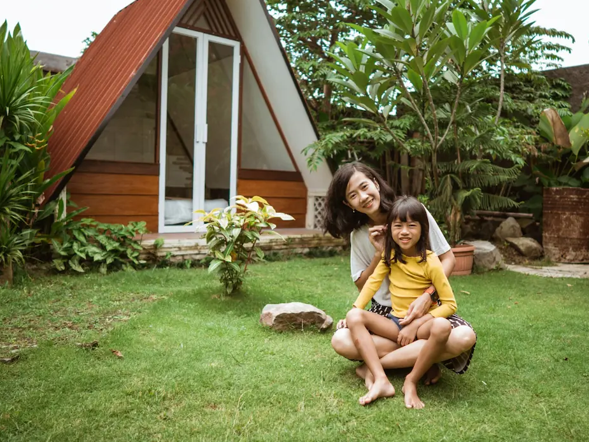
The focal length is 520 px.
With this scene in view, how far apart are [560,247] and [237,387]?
553cm

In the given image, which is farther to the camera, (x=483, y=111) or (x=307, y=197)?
(x=307, y=197)

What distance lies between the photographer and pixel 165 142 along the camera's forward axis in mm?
6216

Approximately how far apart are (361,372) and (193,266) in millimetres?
3486

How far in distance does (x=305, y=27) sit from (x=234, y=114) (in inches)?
116

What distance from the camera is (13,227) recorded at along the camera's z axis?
4.59 metres

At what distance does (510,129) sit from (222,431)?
5.94 meters

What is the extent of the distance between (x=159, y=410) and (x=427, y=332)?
1214 mm

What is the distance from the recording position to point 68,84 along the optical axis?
22.9 feet

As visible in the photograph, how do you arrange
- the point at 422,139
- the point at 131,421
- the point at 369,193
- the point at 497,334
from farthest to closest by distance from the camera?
the point at 422,139 > the point at 497,334 > the point at 369,193 > the point at 131,421

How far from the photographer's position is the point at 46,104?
15.0 ft

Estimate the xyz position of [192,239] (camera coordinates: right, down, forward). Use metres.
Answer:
(-1.12, 0.21, 5.83)

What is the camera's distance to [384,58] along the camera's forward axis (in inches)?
193

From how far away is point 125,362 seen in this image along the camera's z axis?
2.79 metres

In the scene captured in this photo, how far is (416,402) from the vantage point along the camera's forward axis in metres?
2.25

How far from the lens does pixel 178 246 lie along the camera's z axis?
18.6 ft

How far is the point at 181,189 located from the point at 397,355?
15.5 ft

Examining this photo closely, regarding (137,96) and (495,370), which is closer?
(495,370)

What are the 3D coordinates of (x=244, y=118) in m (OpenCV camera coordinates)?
(-0.68, -1.39, 7.11)

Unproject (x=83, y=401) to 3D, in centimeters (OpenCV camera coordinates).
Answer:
(-90, 77, 230)

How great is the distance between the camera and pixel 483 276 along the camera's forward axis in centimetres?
529

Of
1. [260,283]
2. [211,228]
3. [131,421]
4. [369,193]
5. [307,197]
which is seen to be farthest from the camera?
[307,197]

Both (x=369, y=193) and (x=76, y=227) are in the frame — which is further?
(x=76, y=227)
